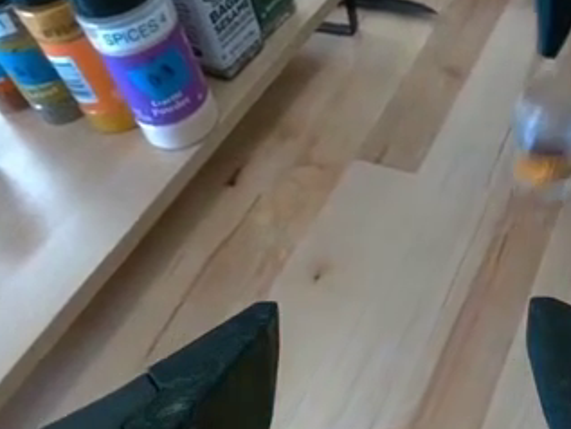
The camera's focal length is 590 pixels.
Say how far the spot at (393,301) is from the spot at (67,110). Measure in centimetres.
24.4 centimetres
How much distance separates the camera from the spot at (561,402), in centimetres?
8.8 centimetres
What's the range from the camera to the spot at (116,374), in centimetres?
32.3 centimetres
Estimate how far from the lens the spot at (47,379) is. Measure in centimetres.
33.2 centimetres
How far from the camera would you say the spot at (67,110) is, in centimetres?
39.3 centimetres
What's the camera's distance to the spot at (89,197), in centimetres?
35.0 centimetres
